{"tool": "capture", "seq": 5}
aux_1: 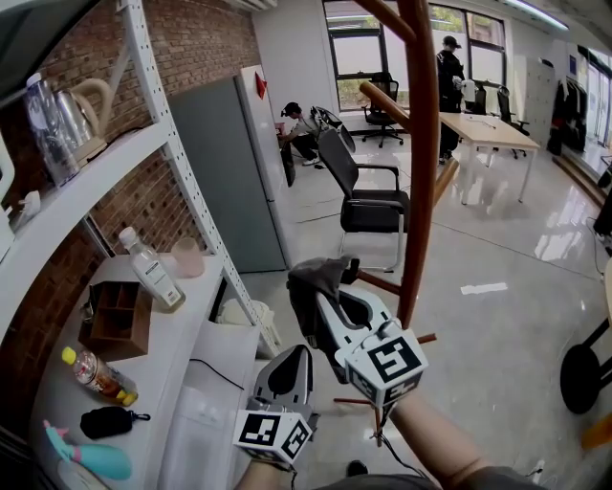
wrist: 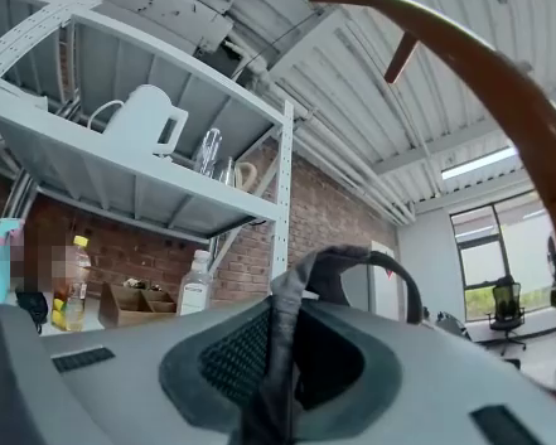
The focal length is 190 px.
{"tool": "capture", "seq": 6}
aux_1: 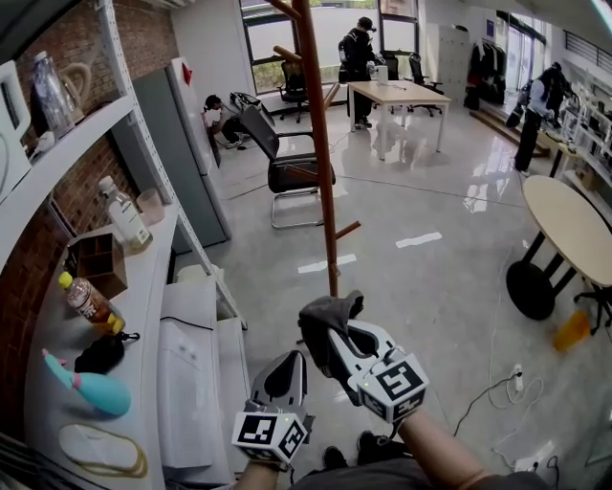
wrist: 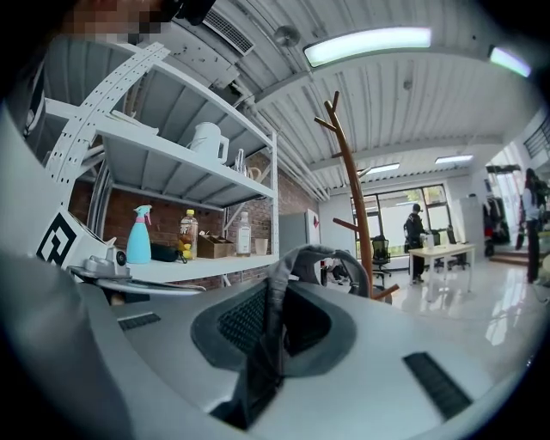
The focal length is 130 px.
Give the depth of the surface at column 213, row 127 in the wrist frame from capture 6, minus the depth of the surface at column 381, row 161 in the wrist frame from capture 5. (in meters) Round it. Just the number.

-1.9

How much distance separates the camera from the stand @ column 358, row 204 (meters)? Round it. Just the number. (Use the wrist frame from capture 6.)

0.4

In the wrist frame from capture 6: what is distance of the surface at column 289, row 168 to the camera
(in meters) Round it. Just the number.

2.4

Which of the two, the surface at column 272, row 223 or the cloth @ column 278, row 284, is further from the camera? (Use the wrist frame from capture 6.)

surface at column 272, row 223

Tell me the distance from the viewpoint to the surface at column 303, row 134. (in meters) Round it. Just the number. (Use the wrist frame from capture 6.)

2.1

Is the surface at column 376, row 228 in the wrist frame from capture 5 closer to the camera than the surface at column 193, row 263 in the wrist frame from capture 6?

no

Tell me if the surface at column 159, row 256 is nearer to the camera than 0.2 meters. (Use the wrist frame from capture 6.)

no

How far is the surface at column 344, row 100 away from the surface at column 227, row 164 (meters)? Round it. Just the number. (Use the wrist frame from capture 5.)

1.7

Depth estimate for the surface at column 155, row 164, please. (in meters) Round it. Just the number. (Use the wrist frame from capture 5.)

0.4

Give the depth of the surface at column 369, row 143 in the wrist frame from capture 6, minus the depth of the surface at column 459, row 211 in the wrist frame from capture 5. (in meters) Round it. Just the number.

-0.7

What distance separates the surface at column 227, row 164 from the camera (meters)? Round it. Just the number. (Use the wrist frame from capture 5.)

0.7

